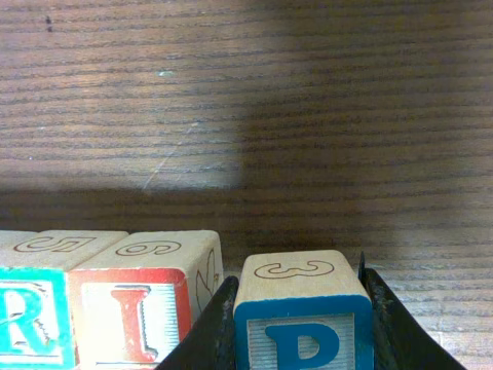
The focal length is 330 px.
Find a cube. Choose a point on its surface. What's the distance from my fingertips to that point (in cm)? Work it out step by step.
Where the fingertips would meet: pixel (291, 305), depth ≈ 9.5 cm
Cube: pixel (303, 302), depth ≈ 7.3 cm
Ahead = object depth - fingertip depth = 7.3 - 9.5 = -2.2 cm
Right of the fingertips ≈ 0.3 cm
Down from the fingertips ≈ -0.9 cm
Distance = √(ahead² + right² + down²) = √((-2.2)² + 0.3² + (-0.9)²) = 2.4 cm
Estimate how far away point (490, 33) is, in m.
0.095
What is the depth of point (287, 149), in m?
0.103
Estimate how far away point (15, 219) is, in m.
0.110
